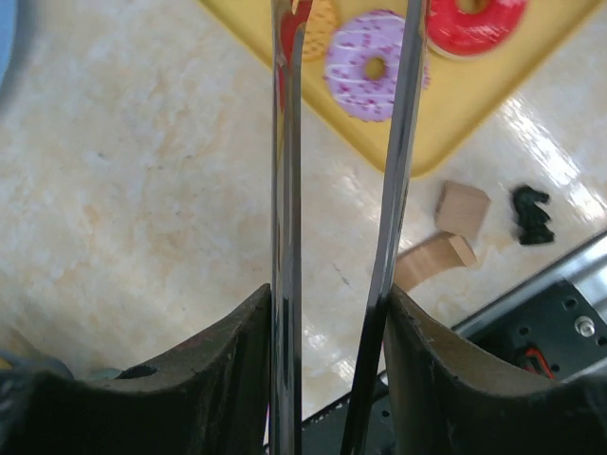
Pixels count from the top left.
If the purple doughnut is going to bump into the black chess knight by moving sideways, it has to move which way in the picture, right or left? right
Should a gripper that must stay clear of the black chess knight avoid moving right from the purple doughnut, as seen by the camera? yes
Counting pixel rows from the top of the image, which of the purple doughnut or the black chess knight has the lower row index? the purple doughnut
